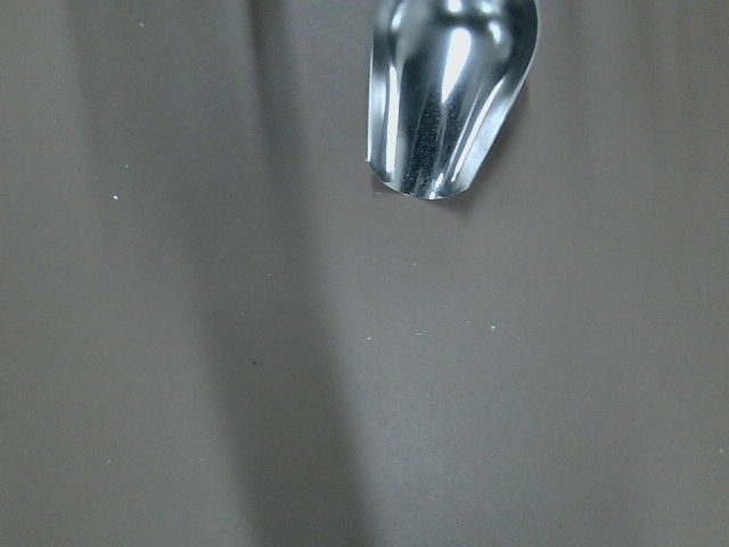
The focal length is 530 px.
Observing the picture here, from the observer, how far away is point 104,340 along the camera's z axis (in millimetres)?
375

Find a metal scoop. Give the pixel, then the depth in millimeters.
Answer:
[451,97], 323 millimeters

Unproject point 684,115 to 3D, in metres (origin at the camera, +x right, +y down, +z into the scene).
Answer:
(0.207, -0.101, 0.341)

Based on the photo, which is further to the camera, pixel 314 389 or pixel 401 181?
pixel 314 389

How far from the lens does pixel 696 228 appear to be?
347 millimetres

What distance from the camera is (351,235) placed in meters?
0.360

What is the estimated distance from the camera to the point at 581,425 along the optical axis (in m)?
0.362

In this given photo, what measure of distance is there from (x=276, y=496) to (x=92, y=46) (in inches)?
13.32

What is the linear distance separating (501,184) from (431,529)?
0.247m

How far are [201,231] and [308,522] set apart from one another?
221 mm

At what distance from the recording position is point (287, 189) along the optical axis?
359 millimetres

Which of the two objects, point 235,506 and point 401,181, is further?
point 235,506

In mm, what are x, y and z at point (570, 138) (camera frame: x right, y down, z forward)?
(134, -88, 346)

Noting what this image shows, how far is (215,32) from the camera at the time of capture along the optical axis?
35.3cm

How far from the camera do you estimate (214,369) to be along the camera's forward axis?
372mm

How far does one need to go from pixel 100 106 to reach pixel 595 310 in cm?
36.4

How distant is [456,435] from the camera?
36.8cm
